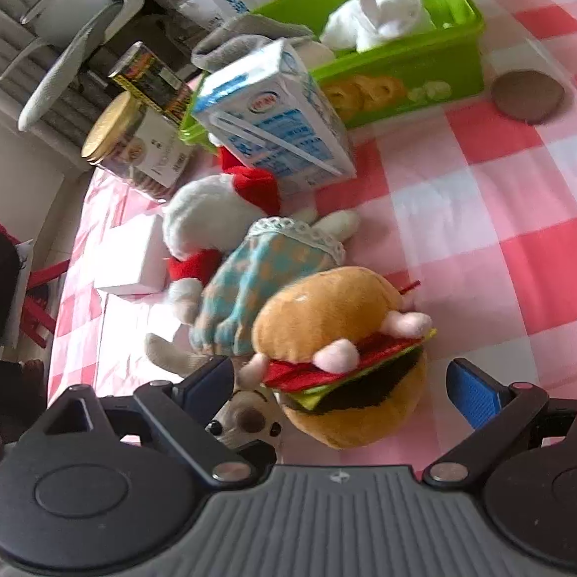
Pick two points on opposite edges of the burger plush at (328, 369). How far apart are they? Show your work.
Actual size ≈ 7.0 cm
Opposite edges: (289, 420), (394, 287)
Size in pixels = √((394 − 289)² + (420 − 287)²) = 169 px
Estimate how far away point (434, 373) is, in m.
0.18
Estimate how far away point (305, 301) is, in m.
0.15
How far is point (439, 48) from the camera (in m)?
0.20
